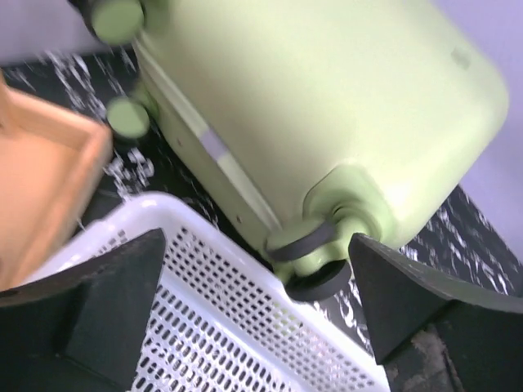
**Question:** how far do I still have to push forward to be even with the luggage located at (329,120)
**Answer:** Projected onto the approach axis, the distance from the fingertips to the luggage located at (329,120) comes to 133 mm.

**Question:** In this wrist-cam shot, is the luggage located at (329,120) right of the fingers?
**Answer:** Yes.

